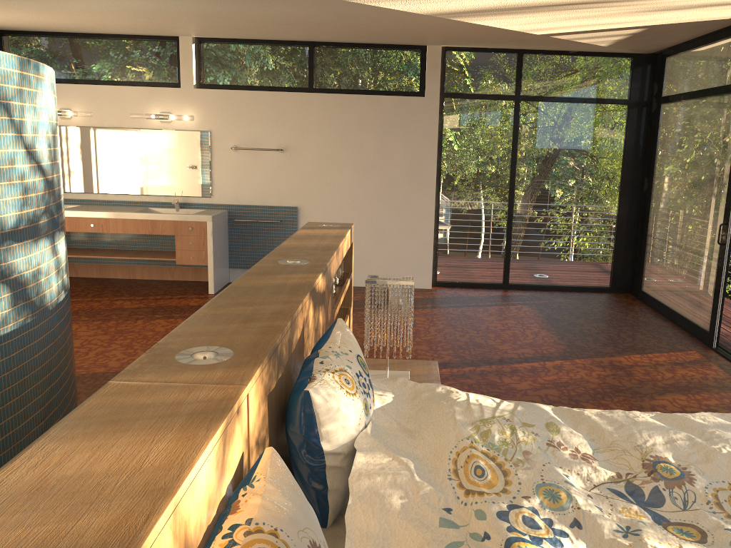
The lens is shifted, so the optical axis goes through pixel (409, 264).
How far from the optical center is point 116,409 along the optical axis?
126 cm

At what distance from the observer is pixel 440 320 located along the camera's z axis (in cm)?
552

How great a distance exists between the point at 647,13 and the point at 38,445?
3.84m

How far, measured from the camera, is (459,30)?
393cm

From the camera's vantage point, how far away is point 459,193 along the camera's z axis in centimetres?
664

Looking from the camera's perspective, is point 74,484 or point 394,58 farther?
point 394,58

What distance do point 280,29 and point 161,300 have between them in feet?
9.14

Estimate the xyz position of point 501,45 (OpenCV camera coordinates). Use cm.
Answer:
(83, -198, 570)

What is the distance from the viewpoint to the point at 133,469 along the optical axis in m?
1.04

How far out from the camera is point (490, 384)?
4089 millimetres

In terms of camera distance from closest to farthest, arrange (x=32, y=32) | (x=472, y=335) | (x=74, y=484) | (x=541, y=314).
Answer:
(x=74, y=484)
(x=472, y=335)
(x=541, y=314)
(x=32, y=32)

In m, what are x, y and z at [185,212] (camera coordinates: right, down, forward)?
(-2.30, -0.54, 6.47)

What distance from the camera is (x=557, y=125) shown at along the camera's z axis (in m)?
6.51

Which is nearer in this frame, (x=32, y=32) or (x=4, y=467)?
(x=4, y=467)

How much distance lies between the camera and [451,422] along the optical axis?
188cm

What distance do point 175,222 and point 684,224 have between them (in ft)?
15.4

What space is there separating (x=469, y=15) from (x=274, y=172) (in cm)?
378

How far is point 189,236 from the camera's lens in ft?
19.8

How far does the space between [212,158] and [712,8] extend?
15.4 feet

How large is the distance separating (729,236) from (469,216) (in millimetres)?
2615

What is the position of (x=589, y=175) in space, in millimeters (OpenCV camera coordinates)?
(1883, -929, 6609)

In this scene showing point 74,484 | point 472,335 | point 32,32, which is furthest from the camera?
point 32,32

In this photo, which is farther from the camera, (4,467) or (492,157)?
(492,157)
